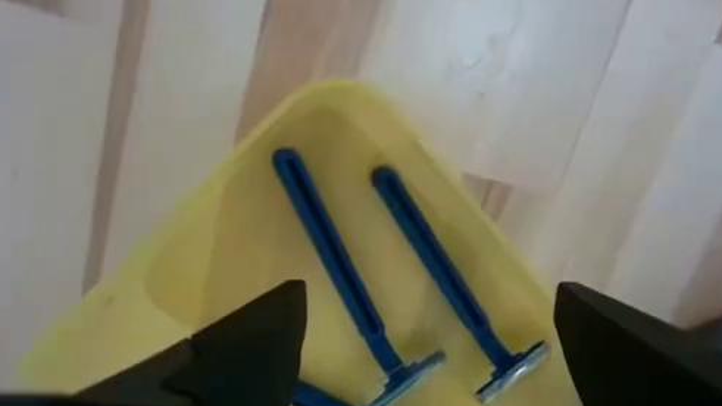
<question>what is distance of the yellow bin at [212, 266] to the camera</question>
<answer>19 centimeters.</answer>
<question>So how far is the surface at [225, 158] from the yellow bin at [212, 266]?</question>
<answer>4 centimeters.</answer>
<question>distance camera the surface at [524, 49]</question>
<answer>18 centimeters.</answer>
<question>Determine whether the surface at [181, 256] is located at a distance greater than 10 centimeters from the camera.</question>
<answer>Yes.</answer>
